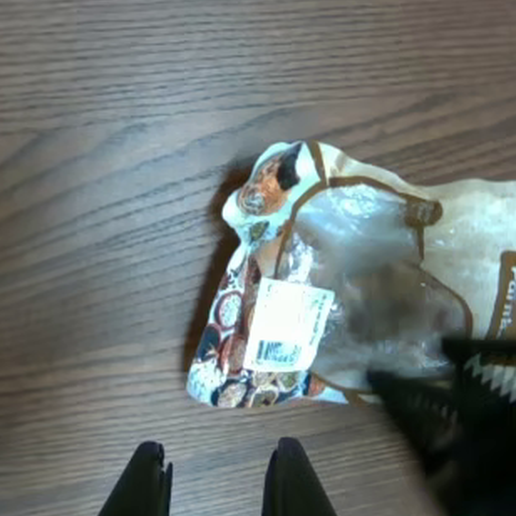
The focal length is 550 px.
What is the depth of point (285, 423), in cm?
32.7
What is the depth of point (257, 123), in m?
0.30
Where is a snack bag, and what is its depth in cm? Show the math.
Location: (379, 263)
Edges: (355, 400), (398, 176)
Apparent size = sqrt((398 - 355)^2 + (400 - 176)^2) = 228 px
Real size: about 13.5 cm
Distance = focal length * real size / apparent size = 550 * 13.5 / 228 = 32.6 cm
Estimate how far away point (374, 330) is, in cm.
31.5
